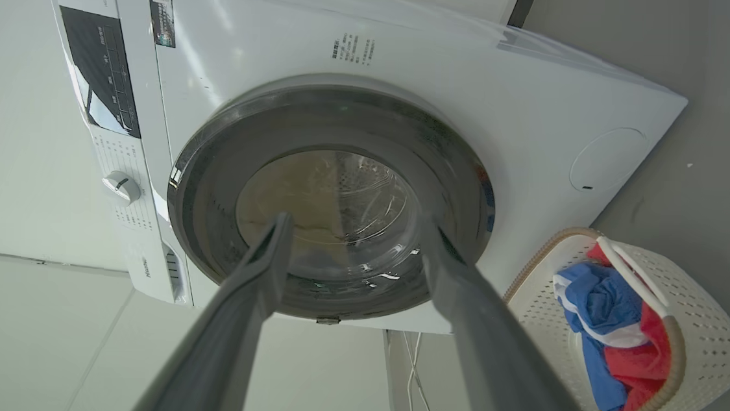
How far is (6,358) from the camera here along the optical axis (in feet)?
3.414

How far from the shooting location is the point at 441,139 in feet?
1.268

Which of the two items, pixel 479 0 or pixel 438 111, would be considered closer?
pixel 438 111

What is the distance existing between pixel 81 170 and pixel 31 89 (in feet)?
1.066

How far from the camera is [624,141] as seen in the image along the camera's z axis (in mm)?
473

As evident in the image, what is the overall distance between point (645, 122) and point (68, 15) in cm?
75.5

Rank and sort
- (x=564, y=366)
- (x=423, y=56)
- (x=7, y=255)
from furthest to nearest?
(x=7, y=255)
(x=564, y=366)
(x=423, y=56)

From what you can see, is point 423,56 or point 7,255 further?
point 7,255

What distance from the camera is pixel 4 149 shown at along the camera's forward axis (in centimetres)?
109.1

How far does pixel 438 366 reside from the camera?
1.146 meters

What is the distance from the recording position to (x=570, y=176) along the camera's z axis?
50.4 cm

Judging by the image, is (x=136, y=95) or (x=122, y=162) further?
(x=122, y=162)

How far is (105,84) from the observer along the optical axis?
15.12 inches

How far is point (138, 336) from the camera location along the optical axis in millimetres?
1203

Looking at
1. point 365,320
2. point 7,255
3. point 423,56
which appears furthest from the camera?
point 7,255

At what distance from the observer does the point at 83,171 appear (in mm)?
1180

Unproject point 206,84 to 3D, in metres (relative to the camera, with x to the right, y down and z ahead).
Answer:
(-0.195, -0.150, 0.383)

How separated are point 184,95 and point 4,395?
137.2 centimetres

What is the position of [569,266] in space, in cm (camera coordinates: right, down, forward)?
(32.1, 9.6, 51.3)

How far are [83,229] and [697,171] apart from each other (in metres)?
1.973

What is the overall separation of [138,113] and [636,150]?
0.713 meters

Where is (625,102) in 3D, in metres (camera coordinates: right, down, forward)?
(0.352, -0.140, 0.436)

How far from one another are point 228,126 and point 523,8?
908 mm
